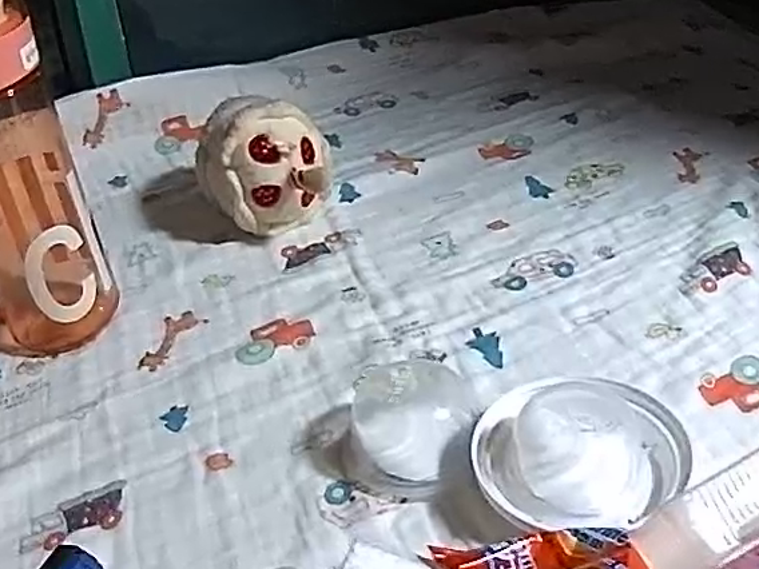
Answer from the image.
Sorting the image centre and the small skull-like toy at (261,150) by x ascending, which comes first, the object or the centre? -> the object
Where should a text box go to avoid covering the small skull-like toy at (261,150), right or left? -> right
